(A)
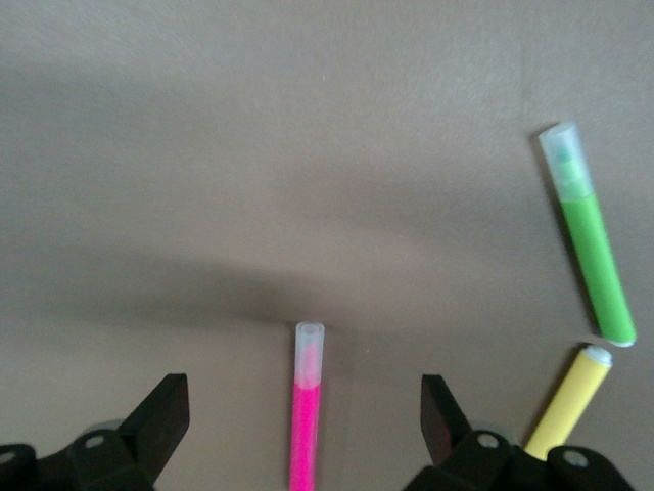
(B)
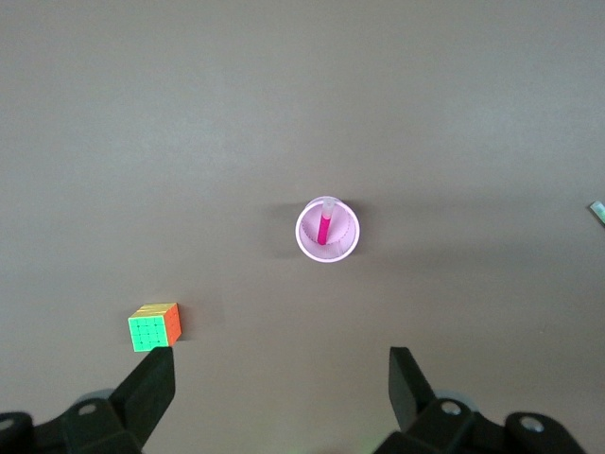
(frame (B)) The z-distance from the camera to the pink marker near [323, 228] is 566mm.
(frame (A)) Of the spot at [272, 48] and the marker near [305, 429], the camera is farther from the marker near [305, 429].
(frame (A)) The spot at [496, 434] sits 106mm from the camera.
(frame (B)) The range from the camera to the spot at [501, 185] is 594mm.
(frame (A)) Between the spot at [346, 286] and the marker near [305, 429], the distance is 99mm.
